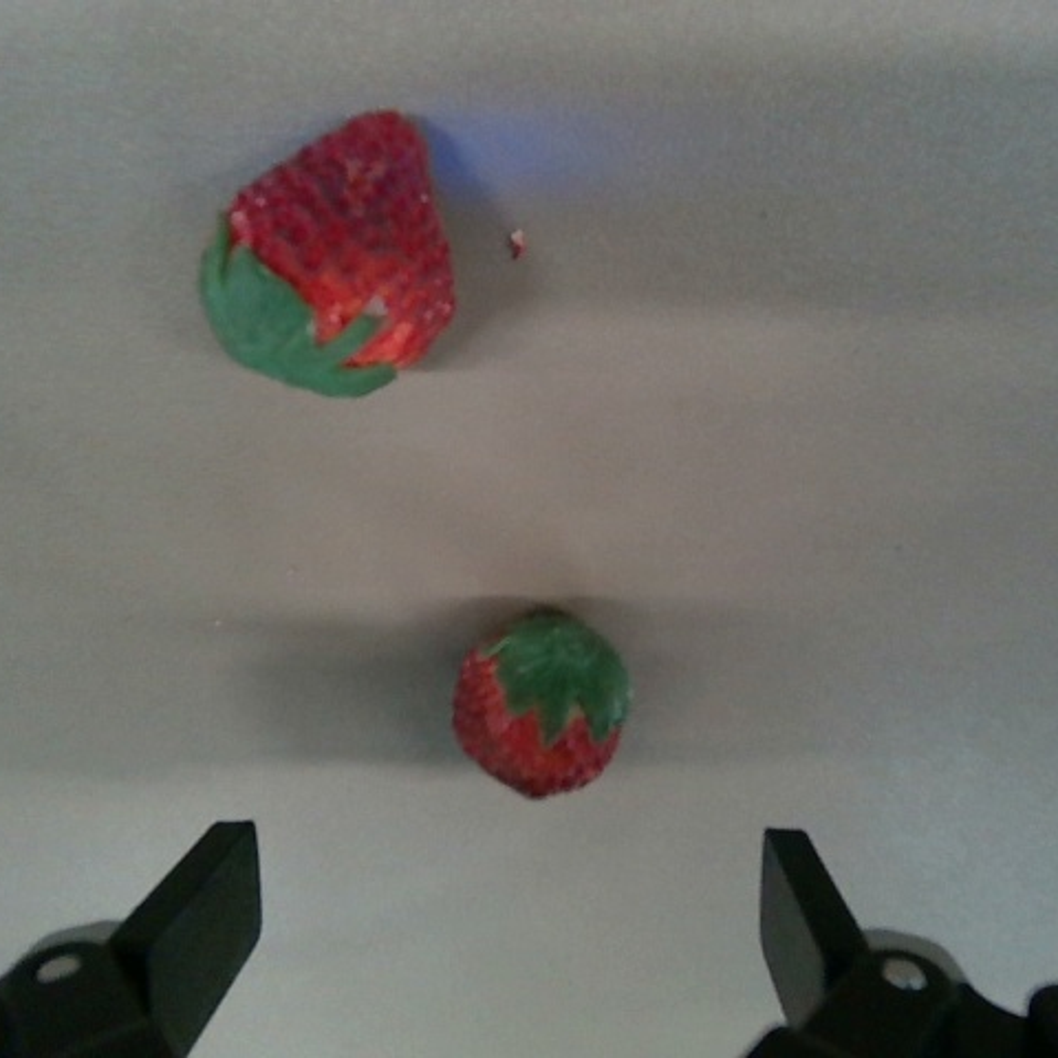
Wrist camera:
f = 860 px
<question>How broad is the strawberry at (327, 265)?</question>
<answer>3 centimetres.</answer>
